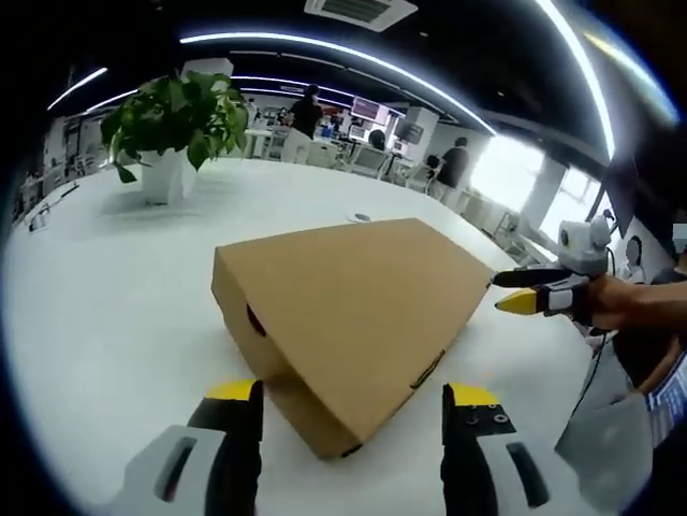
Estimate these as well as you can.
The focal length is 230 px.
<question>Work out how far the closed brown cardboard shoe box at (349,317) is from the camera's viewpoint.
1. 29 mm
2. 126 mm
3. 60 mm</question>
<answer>2.</answer>
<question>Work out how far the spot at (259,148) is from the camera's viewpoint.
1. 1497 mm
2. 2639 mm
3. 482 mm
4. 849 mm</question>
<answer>2.</answer>
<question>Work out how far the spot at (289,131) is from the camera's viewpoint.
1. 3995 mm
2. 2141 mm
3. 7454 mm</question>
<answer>2.</answer>
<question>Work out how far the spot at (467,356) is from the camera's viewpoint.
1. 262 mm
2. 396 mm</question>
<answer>1.</answer>
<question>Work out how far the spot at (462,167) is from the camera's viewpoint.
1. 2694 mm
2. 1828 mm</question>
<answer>1.</answer>
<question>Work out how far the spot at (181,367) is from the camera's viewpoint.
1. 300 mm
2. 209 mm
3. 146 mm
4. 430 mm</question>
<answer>3.</answer>
